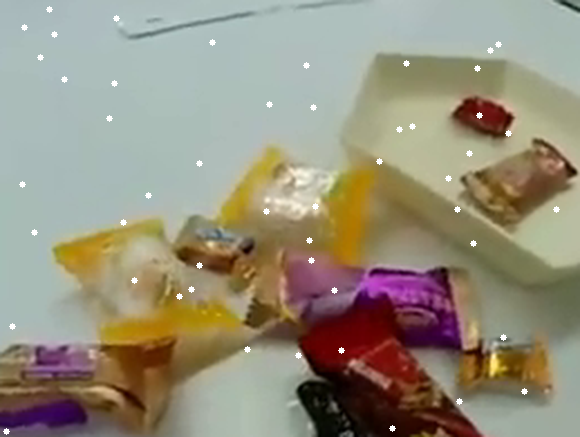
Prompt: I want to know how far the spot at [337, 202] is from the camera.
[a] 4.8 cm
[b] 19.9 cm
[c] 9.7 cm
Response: b

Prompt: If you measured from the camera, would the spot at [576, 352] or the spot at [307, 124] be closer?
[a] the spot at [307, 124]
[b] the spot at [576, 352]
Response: b

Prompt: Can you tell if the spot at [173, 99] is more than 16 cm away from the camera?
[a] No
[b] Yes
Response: b

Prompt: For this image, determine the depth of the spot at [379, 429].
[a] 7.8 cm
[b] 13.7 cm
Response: b

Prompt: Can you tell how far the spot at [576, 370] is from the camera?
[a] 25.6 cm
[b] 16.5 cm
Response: b

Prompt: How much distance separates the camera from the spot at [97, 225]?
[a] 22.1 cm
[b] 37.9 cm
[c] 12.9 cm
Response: a

